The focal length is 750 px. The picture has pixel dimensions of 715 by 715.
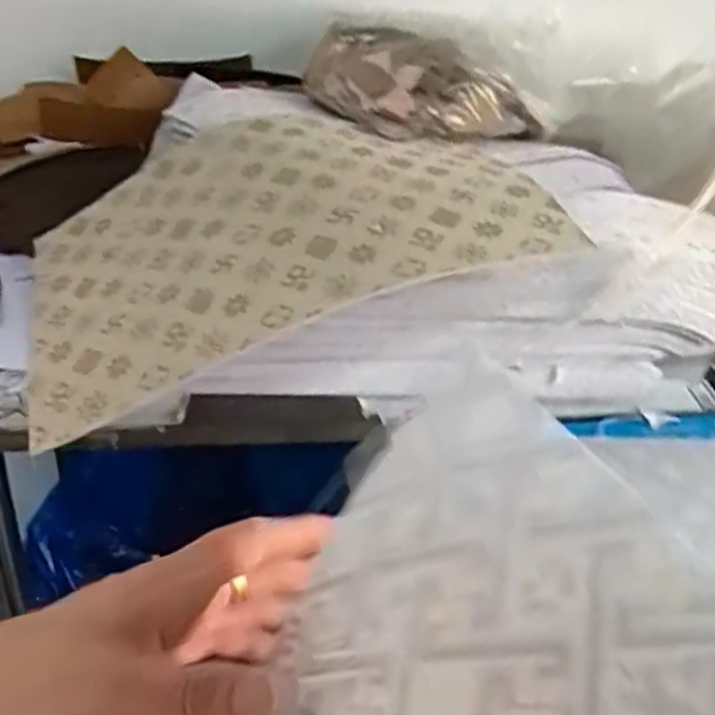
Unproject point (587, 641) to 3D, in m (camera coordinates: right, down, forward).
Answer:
(0.058, 0.072, 0.190)

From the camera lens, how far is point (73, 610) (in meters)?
0.29

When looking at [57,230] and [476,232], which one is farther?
[57,230]

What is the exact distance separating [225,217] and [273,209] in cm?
4.4

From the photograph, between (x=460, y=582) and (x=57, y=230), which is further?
(x=57, y=230)

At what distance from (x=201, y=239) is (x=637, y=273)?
0.34m

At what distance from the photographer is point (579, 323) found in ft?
1.89

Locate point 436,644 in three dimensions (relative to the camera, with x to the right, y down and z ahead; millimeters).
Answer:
(24, 86, 224)

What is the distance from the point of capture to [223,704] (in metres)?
0.25

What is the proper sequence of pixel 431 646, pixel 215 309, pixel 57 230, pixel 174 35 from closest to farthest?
1. pixel 431 646
2. pixel 215 309
3. pixel 57 230
4. pixel 174 35

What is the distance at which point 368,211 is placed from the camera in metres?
0.54

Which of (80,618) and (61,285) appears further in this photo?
(61,285)

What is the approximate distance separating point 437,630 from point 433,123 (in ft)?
1.81

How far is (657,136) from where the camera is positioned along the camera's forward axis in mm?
837

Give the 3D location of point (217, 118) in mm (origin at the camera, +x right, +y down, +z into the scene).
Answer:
(-124, -212, 664)

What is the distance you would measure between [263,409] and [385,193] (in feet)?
0.62

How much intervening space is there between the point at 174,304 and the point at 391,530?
0.32 m

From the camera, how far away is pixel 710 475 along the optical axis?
54.8cm

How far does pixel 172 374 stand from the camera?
496 mm

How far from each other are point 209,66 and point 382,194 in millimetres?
380

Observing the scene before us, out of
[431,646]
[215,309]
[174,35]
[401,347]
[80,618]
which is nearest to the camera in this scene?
[431,646]

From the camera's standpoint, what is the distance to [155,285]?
1.826 feet

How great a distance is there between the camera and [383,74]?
2.431 feet
